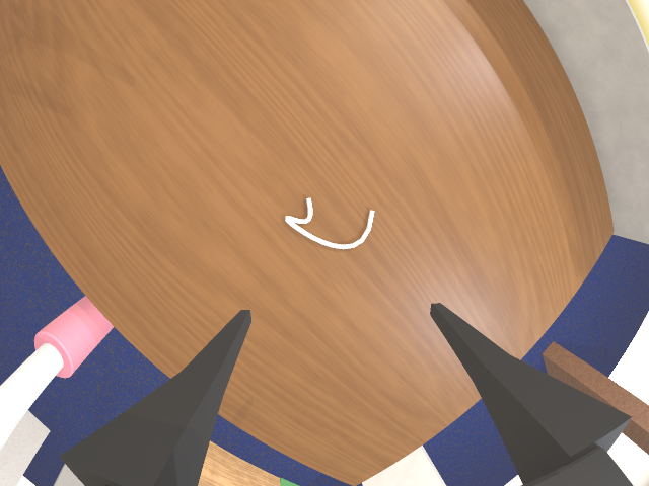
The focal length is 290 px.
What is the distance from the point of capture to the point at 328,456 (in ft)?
1.467

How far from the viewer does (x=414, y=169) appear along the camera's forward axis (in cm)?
35.5

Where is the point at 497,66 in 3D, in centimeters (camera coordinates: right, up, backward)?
(27.3, 27.9, -34.2)

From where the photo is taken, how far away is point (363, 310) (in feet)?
1.264

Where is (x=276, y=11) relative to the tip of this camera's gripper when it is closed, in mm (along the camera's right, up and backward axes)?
(-70, 328, -125)

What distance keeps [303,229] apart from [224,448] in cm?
174.0

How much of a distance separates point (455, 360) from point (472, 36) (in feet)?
1.754

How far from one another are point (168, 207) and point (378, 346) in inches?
13.50

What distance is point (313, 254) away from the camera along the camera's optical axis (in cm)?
35.6

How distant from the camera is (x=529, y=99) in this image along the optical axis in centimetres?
36.3

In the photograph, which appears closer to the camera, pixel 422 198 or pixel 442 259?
pixel 422 198

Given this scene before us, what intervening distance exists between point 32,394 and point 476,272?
2.225 feet

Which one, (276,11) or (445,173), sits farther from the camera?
(445,173)

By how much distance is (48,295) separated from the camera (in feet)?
3.334

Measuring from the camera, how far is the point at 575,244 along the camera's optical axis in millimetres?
452

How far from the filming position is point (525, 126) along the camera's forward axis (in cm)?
37.2

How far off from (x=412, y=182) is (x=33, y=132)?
0.548 meters

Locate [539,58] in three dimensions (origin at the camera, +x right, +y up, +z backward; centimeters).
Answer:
(39.4, 33.8, -35.0)

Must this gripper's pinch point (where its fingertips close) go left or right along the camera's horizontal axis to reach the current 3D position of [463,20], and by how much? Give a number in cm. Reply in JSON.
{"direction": "right", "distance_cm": 20.4}

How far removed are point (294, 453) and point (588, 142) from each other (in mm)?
858

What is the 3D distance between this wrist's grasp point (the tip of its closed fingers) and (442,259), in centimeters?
28.6

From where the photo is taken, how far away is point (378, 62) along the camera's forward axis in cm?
31.6

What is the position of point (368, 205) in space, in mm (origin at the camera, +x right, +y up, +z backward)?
(55, 47, -354)

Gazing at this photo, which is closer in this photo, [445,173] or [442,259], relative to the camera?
[445,173]
